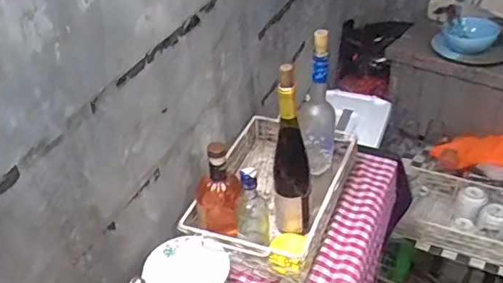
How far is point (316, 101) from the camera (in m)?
0.974
